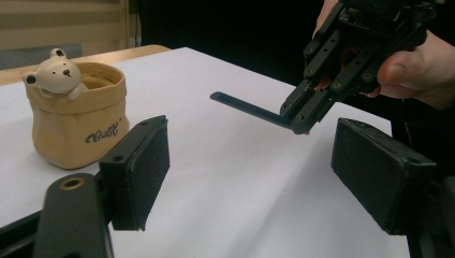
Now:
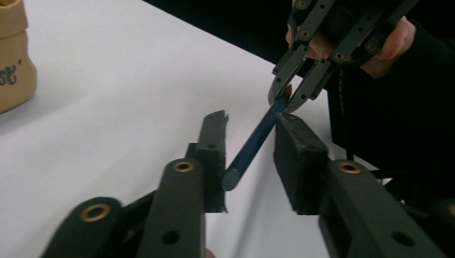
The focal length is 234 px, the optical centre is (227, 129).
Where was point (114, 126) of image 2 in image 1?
[181, 164]
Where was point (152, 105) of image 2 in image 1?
[212, 146]
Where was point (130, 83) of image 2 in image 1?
[194, 127]
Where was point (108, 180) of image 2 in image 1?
[176, 210]
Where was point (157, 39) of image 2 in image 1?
[216, 86]
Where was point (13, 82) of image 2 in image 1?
[115, 133]
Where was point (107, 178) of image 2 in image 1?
[175, 209]
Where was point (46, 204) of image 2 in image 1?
hidden
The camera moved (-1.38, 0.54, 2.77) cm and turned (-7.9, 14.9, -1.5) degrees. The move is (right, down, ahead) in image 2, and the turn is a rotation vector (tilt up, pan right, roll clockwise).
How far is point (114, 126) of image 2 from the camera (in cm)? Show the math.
In image 1: (181, 164)
Lens distortion: small
Without the rotation = (181, 164) rotated by (7.9, -14.9, 1.5) degrees = (113, 131)
Shift in y = 131 − 126 = 5 px, too small to triangulate
Depth by eye ≈ 20.3 cm
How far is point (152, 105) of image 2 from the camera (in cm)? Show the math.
In image 1: (212, 146)
Lens distortion: small
Without the rotation = (212, 146) rotated by (7.9, -14.9, 1.5) degrees = (148, 112)
Shift in y = 112 − 105 = 7 px, too small to triangulate
Depth by eye ≈ 24.4 cm
